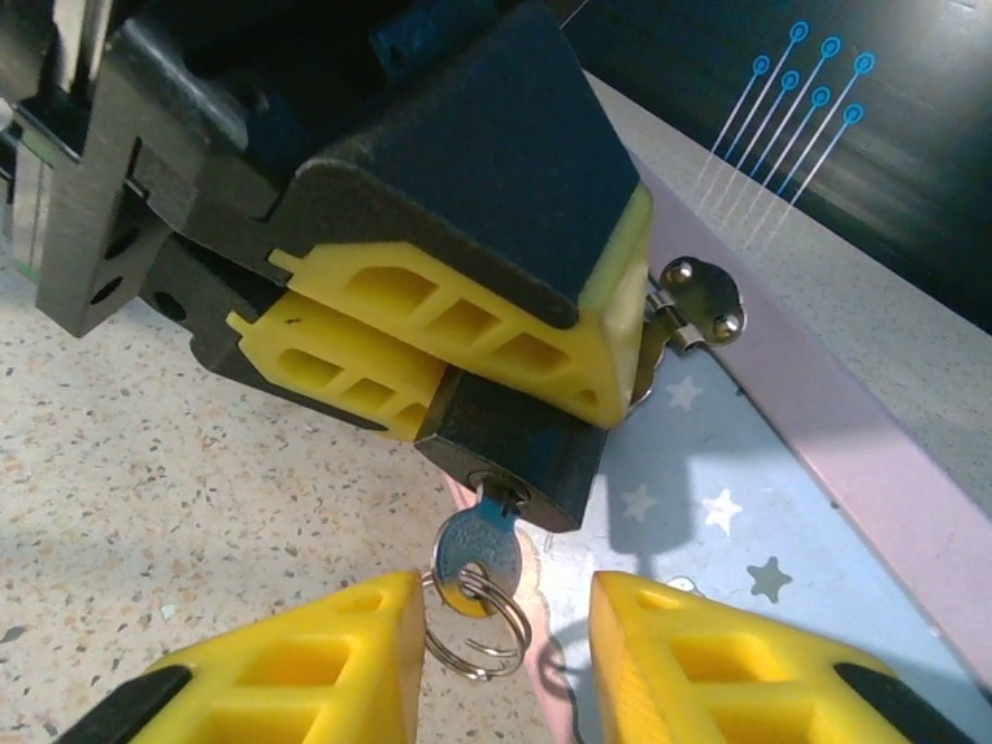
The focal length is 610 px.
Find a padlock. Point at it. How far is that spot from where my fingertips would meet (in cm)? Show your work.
Where the fingertips would meet: at (507, 603), depth ≈ 9.3 cm
Padlock: at (520, 450), depth ≈ 9.6 cm
Ahead = object depth - fingertip depth = 9.6 - 9.3 = 0.3 cm
Right of the fingertips ≈ 0.2 cm
Down from the fingertips ≈ -2.3 cm
Distance = √(ahead² + right² + down²) = √(0.3² + 0.2² + (-2.3)²) = 2.3 cm
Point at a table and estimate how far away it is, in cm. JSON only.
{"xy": [140, 465], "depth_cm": 20.3}
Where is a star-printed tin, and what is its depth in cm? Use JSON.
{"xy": [744, 512], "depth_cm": 10.7}
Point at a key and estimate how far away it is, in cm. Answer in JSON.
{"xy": [473, 546], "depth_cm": 9.9}
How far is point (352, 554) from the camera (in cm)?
20.2
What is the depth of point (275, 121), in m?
0.062
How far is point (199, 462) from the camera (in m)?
0.210
